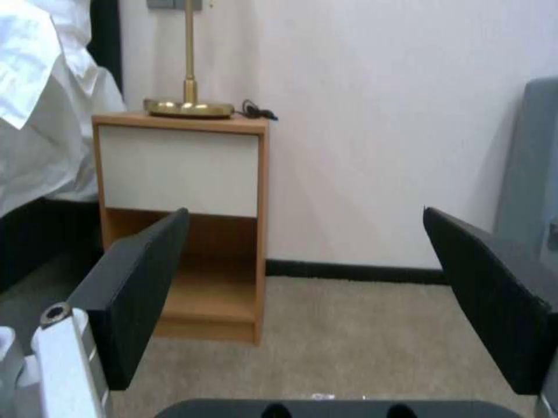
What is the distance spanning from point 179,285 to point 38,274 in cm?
33.0

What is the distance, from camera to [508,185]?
0.95 metres

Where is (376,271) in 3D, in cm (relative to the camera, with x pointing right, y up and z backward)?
(36.3, -17.0, -107.2)

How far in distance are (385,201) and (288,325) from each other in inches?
19.05

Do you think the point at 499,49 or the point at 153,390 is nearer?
the point at 153,390

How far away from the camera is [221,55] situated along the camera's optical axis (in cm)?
92.0

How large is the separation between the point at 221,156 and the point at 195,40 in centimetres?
43.3

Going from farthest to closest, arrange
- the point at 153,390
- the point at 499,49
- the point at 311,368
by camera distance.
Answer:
the point at 499,49, the point at 311,368, the point at 153,390

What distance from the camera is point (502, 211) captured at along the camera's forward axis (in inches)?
38.24

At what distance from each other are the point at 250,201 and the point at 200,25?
0.52 metres

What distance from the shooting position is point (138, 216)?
835 millimetres

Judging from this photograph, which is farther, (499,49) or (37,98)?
(499,49)

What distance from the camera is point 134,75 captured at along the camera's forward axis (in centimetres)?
93.2

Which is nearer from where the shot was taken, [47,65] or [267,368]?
[47,65]

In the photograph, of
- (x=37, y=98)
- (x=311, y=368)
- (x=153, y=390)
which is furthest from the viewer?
(x=311, y=368)

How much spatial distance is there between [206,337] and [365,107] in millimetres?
735

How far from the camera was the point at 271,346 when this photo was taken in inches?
30.30

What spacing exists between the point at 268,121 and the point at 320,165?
0.22m

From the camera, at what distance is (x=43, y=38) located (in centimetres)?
39.9

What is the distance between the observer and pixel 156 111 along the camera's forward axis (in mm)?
675

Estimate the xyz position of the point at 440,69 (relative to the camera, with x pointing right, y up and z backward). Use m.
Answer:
(0.524, 0.348, -0.919)

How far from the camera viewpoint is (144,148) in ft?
2.13

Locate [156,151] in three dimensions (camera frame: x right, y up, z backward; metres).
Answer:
(-0.285, 0.104, -0.651)
